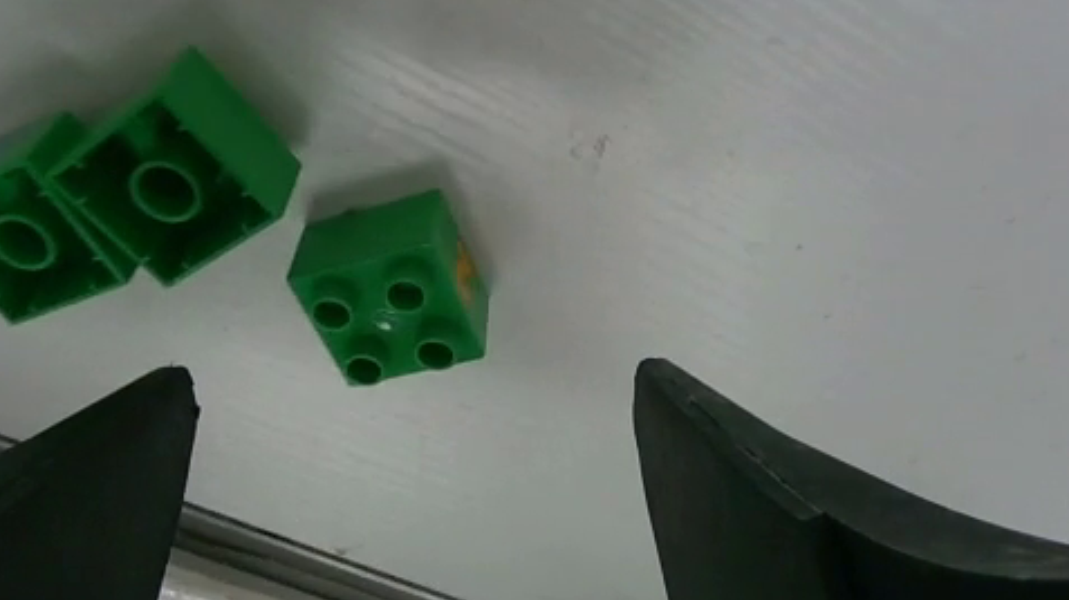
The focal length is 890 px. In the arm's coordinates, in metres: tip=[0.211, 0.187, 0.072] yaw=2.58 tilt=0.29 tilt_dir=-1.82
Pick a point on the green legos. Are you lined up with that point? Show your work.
Green legos: pixel (386, 292)
Going straight down, the gripper lands at: (428, 288)
Gap right in the picture ≈ -0.009 m
Gap up in the picture ≈ 0.001 m
Picture right, in the arm's axes = (cos(yaw), sin(yaw)) = (cos(2.58), sin(2.58)) = (-0.846, 0.533)
Picture up, in the arm's axes = (-sin(yaw), cos(yaw)) = (-0.533, -0.846)
Move = gap right × picture right + gap up × picture up = -0.009 × (-0.846, 0.533) + 0.001 × (-0.533, -0.846) = (0.007, -0.006) m
Goal = tip + move = (0.211, 0.187) + (0.007, -0.006) = (0.218, 0.181) m
Distance to move = √(0.007² + (-0.006)²) = 0.009 m
Lined up (within 0.02 m)? 0.009 < 0.02, so yes
